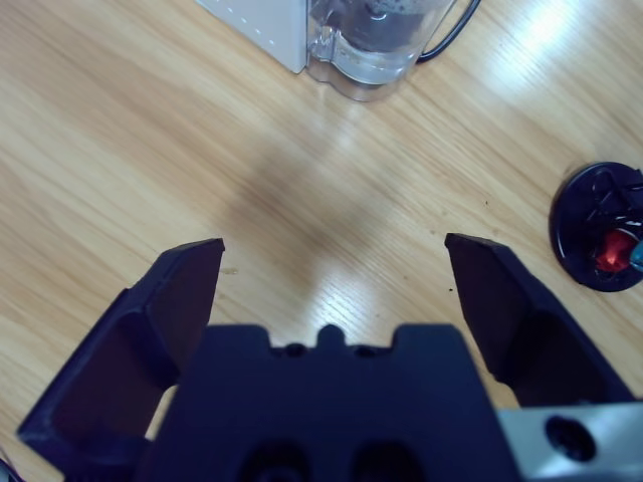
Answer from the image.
What distance is the spot at 390,255 from the camera at? (Unit: centimetres) Round it. Roughly 24 cm.
Let me know the depth of the spot at 554,344. (Unit: centimetres) Round it. Roughly 7 cm.
I want to know how far the spot at 583,254 is from the camera. (Unit: centimetres) Round it. Roughly 25 cm.
